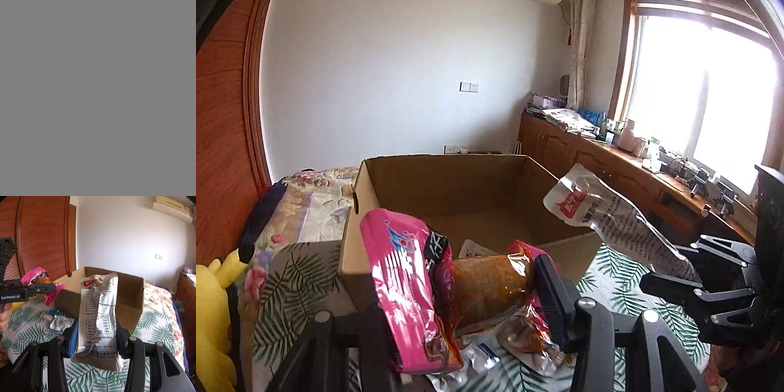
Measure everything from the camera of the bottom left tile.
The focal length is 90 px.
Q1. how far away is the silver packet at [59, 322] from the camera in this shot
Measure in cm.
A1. 28.1 centimeters

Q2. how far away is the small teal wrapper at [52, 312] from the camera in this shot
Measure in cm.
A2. 33.4 centimeters

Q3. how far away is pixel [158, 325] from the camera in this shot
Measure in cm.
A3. 29.1 centimeters

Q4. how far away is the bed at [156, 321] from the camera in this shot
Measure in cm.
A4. 31.2 centimeters

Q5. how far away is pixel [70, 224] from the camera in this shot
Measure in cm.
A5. 159.8 centimeters

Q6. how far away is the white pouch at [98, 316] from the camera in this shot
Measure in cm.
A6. 10.4 centimeters

